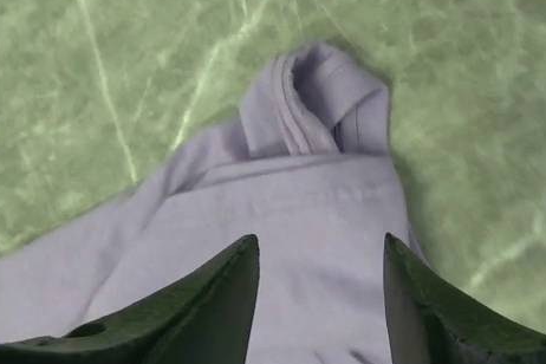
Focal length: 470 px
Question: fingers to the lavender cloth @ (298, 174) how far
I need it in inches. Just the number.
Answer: 3.3

